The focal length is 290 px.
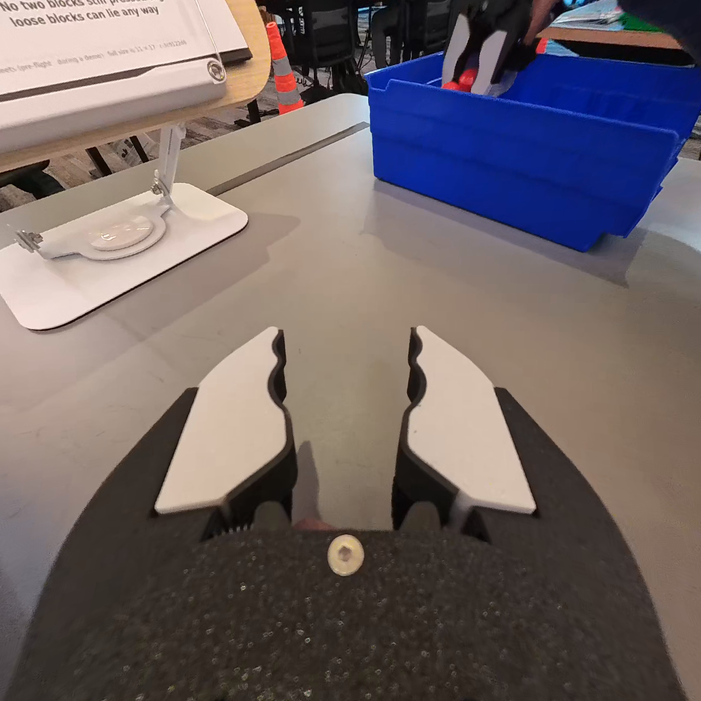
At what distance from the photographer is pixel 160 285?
0.897ft

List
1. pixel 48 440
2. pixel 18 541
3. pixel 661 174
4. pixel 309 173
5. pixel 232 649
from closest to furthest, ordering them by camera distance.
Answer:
pixel 232 649 < pixel 18 541 < pixel 48 440 < pixel 661 174 < pixel 309 173

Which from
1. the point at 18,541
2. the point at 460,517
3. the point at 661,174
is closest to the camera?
the point at 460,517

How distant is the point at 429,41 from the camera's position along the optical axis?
2.72 m

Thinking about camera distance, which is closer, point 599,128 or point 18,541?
point 18,541

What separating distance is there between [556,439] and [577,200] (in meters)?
0.22

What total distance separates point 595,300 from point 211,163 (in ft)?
1.69

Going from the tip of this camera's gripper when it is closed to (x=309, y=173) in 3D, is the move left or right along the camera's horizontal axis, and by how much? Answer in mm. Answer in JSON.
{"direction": "left", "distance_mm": 56}

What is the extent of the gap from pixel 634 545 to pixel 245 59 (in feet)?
1.35

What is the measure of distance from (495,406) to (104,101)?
0.27 metres

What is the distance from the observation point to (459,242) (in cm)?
30.3

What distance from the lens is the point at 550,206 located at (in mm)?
276

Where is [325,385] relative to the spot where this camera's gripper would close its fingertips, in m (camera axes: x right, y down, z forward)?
(-0.016, 0.034, 0.062)

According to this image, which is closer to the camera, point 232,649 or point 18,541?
point 232,649

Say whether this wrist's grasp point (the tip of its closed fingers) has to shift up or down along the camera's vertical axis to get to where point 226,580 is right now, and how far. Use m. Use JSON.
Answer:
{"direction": "down", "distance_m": 0.046}

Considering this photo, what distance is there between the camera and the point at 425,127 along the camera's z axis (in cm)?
30.4

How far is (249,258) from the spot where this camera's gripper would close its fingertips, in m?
0.20

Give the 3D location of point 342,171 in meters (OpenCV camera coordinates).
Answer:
(-0.011, -0.251, 0.413)

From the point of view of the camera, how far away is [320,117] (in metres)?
0.56

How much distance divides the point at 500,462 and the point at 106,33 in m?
0.32

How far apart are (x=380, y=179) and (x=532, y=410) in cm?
34.5

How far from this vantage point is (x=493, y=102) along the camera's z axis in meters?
0.25

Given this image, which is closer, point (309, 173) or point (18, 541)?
point (18, 541)

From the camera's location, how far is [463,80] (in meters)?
0.36

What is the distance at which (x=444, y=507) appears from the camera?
6.6cm

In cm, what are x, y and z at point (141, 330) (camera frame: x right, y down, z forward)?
(-17.1, -1.6, 24.0)

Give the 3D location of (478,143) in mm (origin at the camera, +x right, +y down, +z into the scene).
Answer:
(123, -198, 281)
